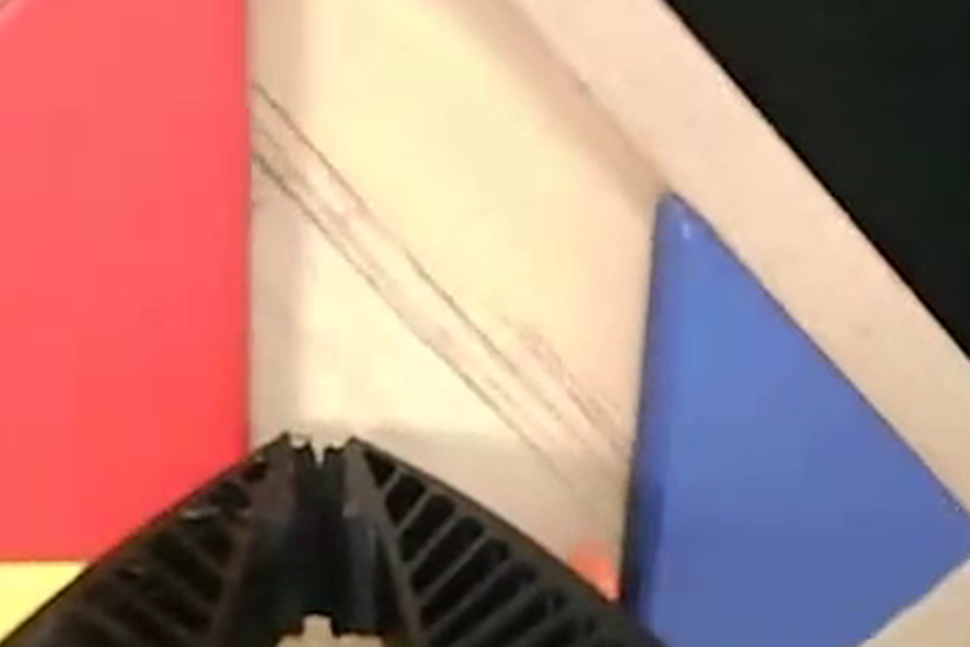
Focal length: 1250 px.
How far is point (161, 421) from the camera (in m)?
0.122
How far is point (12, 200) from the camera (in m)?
0.114
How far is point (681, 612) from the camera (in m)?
0.130
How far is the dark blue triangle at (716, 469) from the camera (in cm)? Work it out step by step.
Physical size ≈ 2.8 cm
Opposite edges: (629, 549), (833, 362)
Size in the image = √((833 − 629)² + (549 − 362)²) = 277 px
Depth = focal length × physical size / size in the image = 1250 × 2.8 / 277 = 12.6 cm
